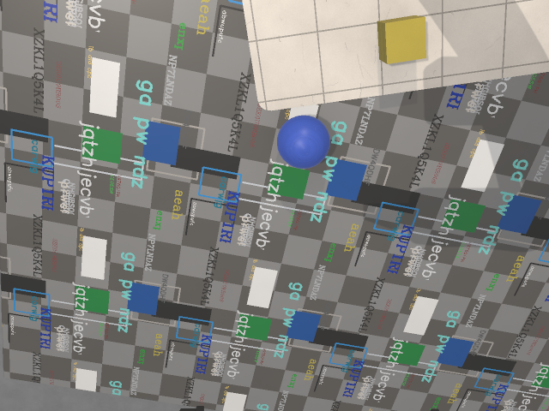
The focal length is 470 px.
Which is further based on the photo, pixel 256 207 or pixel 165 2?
pixel 256 207

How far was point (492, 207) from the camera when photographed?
42.6 centimetres

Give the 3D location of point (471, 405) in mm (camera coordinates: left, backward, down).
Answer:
(-219, -525, 223)

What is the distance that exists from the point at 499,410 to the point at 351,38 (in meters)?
0.438

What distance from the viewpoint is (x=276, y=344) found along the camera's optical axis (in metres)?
0.490

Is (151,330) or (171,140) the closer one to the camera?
(171,140)

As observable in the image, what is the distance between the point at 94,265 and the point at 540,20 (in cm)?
43.6

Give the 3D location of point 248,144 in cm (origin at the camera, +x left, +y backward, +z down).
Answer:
(2.2, -40.3, -5.2)

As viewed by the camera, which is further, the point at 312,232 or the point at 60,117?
the point at 312,232

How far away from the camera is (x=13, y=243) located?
1.450 feet

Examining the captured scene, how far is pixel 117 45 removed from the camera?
0.370 meters

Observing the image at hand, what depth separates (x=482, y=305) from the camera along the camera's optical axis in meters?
0.470

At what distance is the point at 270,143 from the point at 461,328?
0.905 ft

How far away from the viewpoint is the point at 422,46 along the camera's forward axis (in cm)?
34.3

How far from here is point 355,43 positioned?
0.369m

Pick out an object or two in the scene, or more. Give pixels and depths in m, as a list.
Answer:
- ball (303, 141): 0.358 m
- block (401, 39): 0.341 m

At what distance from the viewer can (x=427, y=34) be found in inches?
14.42
